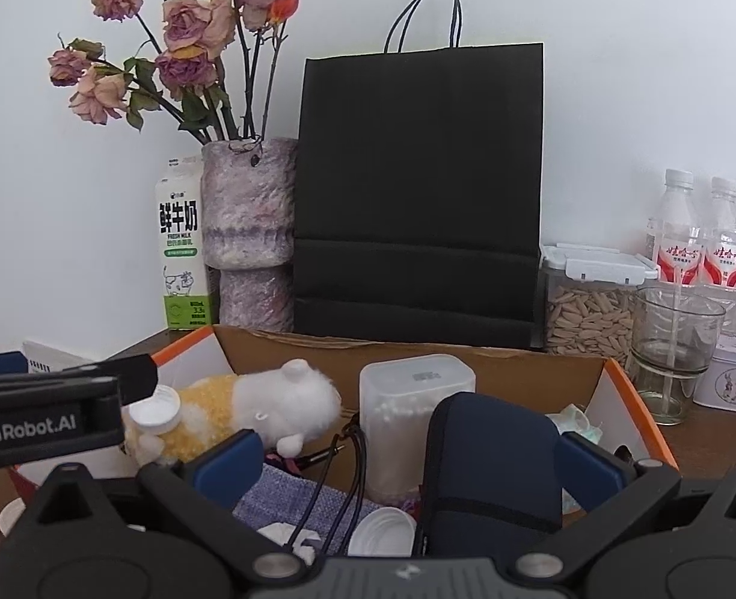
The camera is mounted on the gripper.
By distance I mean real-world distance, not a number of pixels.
Q1. Measure the point at 390,80 to the point at 84,124, straight line.
A1. Approximately 677 millimetres.

Q2. Guess how far the loose white cap at 382,535 is from the lens. Not visible? Then just say 'not visible'.
A2. About 186 millimetres from the camera.

Q3. If I drew a straight line from the point at 653,252 to the point at 695,80, how long would it be?
A3. About 227 millimetres, straight-line.

